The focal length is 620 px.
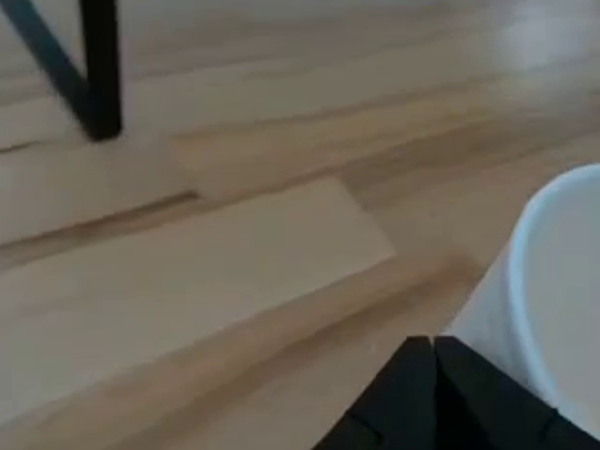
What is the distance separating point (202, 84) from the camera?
0.258m

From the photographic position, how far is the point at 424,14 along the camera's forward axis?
1.092 feet

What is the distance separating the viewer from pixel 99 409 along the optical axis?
0.164m

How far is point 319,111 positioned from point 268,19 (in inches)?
2.56

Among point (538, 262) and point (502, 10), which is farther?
point (502, 10)

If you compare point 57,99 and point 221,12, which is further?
point 221,12

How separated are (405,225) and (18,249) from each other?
0.417ft

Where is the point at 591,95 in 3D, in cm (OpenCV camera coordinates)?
(15.6, -6.9, 31.5)

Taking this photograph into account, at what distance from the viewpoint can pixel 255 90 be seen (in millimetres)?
262

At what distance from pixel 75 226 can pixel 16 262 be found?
0.020m

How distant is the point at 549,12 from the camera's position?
0.370m

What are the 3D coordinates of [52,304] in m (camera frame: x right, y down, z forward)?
(-0.069, 0.023, 0.182)

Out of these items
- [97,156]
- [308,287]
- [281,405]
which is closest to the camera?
[281,405]

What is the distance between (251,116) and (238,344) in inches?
4.06

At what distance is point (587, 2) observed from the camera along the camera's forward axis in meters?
0.390

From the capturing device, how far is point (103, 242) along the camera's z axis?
0.653 feet

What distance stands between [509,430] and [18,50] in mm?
241

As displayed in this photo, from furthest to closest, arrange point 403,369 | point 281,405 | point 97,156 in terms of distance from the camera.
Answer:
point 97,156, point 281,405, point 403,369

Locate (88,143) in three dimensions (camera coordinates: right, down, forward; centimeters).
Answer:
(-7.2, -2.8, 22.5)

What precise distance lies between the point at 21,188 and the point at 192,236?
0.054m

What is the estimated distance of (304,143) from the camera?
246mm

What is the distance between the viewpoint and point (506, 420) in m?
0.068

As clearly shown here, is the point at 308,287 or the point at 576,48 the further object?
the point at 576,48
